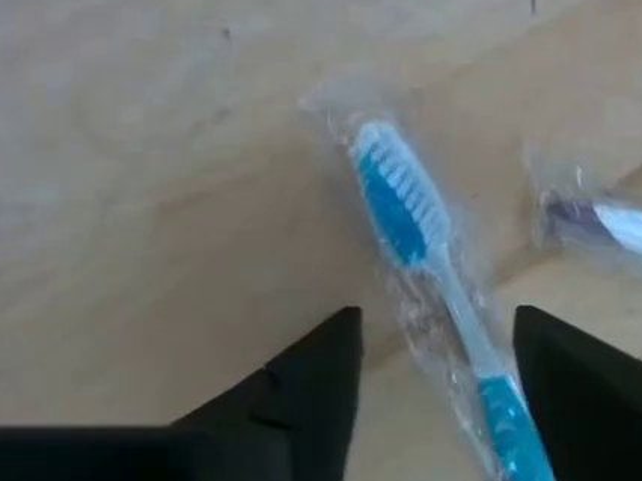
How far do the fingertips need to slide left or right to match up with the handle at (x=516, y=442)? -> Right: 2.0 cm
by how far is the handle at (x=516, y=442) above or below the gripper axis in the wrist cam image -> Down: 3.0 cm
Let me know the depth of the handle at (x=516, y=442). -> 11.6 cm
